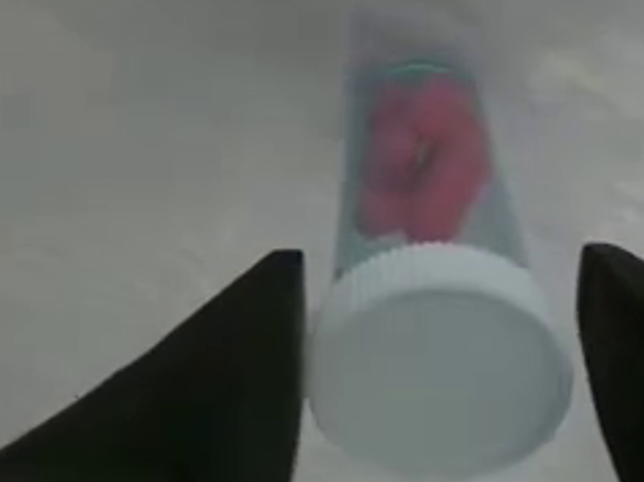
Looking at the white ribbed cap at (x=439, y=364), how wide is it? Answer: Maybe 2.7 cm.
